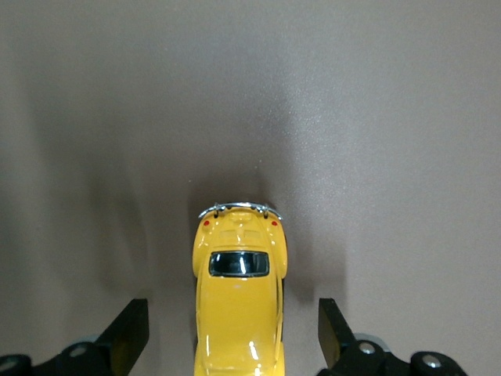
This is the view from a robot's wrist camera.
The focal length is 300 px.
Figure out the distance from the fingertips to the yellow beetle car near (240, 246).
52 mm
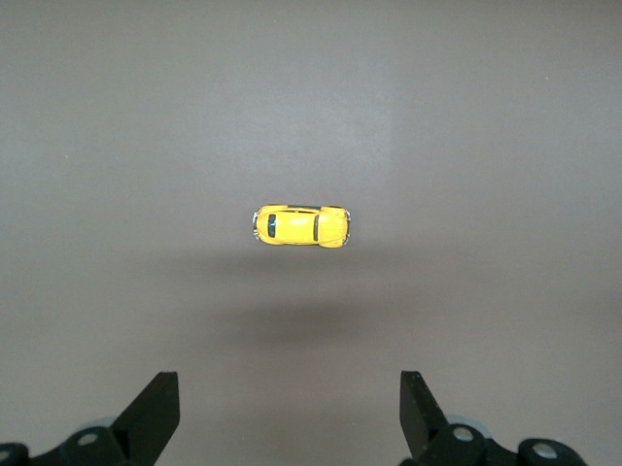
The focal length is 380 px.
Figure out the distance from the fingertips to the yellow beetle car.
264 mm
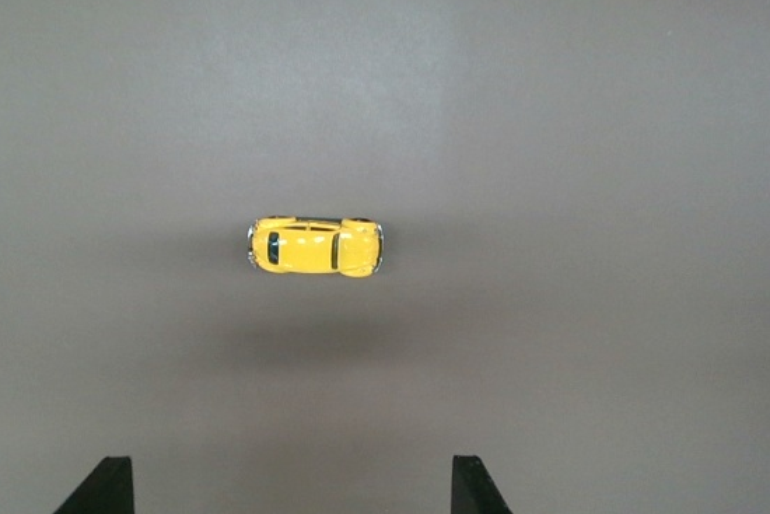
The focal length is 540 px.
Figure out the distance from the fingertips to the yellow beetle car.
282 mm
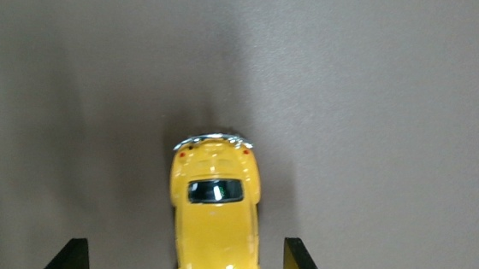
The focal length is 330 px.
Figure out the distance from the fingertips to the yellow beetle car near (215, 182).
37 mm
